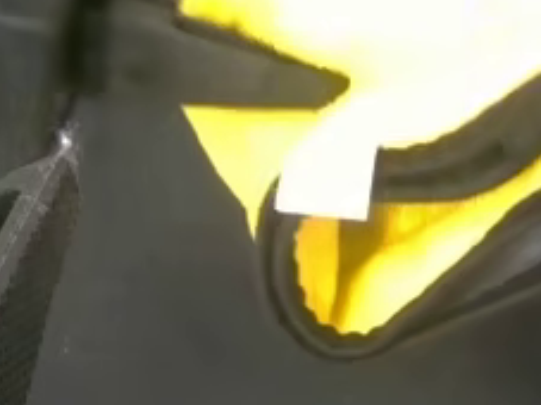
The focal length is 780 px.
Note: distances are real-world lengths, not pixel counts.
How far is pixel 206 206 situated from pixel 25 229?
0.323 meters

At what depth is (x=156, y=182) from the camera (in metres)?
0.443

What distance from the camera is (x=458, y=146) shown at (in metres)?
0.209

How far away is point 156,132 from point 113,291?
0.314ft

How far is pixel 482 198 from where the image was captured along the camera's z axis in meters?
0.211

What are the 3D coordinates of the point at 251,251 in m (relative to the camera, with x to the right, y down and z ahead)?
(-0.010, 0.027, 0.423)

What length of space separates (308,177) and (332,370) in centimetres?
21.6

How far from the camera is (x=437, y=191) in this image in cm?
21.5

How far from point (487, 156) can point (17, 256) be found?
13.9cm

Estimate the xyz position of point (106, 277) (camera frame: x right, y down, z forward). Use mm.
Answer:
(-95, 44, 454)

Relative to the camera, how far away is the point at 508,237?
208mm

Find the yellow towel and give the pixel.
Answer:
(382,3)

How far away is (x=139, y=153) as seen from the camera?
44.7 cm

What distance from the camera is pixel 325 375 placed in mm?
409

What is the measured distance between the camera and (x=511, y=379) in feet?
1.233
